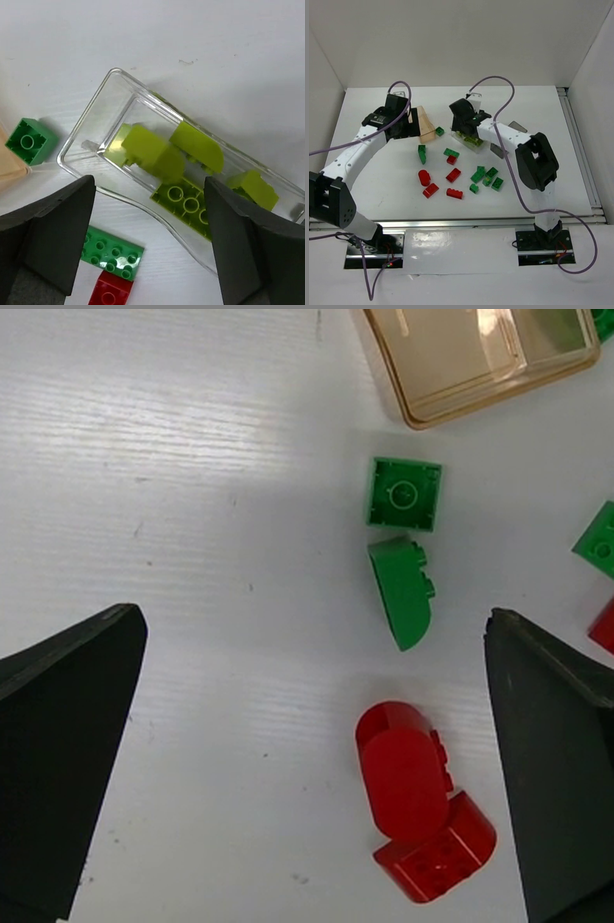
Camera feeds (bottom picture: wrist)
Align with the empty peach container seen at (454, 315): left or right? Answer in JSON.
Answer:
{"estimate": "right"}
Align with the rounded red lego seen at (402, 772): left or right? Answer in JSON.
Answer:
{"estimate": "right"}
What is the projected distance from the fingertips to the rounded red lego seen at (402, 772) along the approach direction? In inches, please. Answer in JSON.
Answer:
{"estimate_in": 1.0}
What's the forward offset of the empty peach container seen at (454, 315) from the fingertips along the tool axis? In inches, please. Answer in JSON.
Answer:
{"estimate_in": 7.4}
